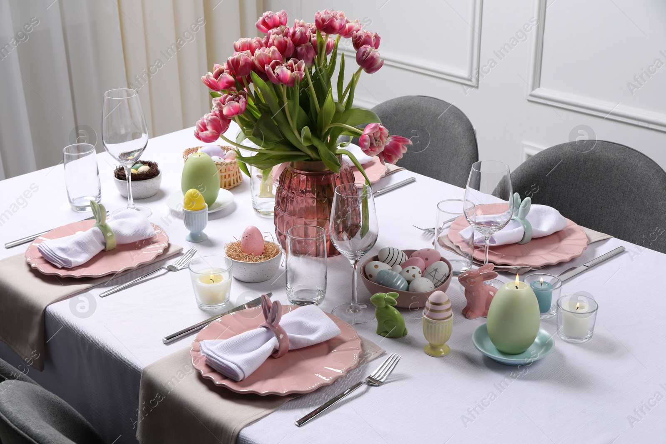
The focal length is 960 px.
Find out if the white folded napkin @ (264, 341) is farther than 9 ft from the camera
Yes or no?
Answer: no
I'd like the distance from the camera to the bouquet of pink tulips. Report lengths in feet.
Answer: 5.2 ft
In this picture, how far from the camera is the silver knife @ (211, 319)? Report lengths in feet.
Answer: 5.0 ft
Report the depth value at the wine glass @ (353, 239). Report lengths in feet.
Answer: 4.9 ft
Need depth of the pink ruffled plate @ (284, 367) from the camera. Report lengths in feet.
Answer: 4.6 ft
